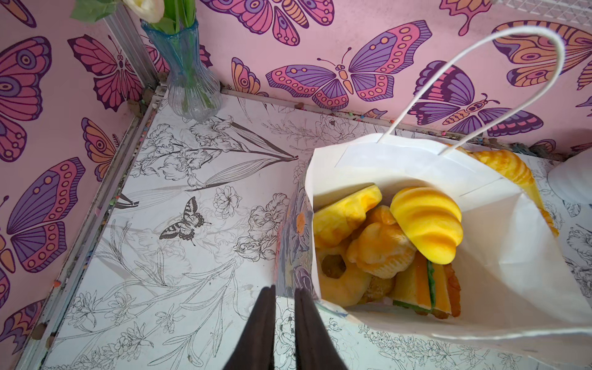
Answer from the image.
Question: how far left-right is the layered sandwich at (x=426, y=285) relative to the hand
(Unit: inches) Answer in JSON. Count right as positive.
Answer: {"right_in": 5.9}

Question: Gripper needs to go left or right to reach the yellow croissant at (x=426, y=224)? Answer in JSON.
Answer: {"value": "right"}

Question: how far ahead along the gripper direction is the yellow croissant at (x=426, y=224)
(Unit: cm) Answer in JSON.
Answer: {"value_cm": 9.7}

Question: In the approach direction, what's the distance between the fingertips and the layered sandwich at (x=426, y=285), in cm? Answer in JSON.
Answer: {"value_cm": 9.1}

